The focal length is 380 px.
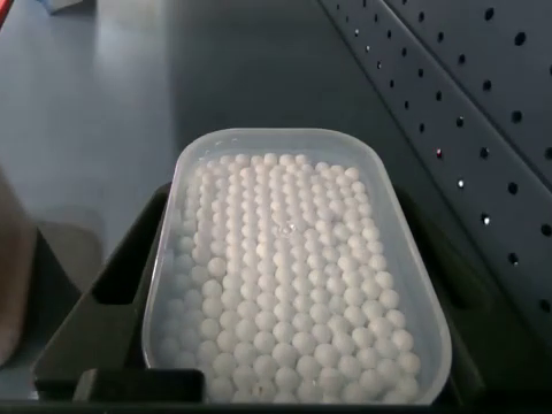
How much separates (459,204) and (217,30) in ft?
0.828

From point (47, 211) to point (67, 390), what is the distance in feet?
0.517

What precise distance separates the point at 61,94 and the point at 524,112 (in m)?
0.277

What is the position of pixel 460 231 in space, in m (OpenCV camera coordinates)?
(0.105, 0.014, 0.225)

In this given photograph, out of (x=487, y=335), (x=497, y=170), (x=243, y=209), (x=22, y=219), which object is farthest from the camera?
(x=497, y=170)

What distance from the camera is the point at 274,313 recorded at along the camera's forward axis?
3.51 inches

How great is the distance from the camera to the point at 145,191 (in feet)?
0.695

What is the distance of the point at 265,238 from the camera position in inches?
3.96

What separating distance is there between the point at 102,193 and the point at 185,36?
0.189 meters

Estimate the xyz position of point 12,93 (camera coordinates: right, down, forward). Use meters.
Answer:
(-0.182, -0.078, 0.246)

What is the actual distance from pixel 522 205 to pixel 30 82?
1.029 feet

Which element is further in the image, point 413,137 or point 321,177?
point 413,137

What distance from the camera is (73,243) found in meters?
0.184

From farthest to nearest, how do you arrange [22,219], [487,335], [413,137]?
[413,137] > [22,219] > [487,335]

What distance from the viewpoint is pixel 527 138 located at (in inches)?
7.38

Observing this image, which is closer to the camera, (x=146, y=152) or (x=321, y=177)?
(x=321, y=177)

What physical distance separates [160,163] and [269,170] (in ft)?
0.432

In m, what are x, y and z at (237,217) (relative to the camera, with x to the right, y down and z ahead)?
(-0.011, 0.003, 0.104)

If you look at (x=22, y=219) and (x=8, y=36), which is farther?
(x=8, y=36)

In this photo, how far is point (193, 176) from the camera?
0.368 feet

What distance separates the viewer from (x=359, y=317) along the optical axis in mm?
89

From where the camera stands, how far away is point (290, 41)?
1.127 feet

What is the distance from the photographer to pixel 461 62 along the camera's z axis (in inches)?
8.97
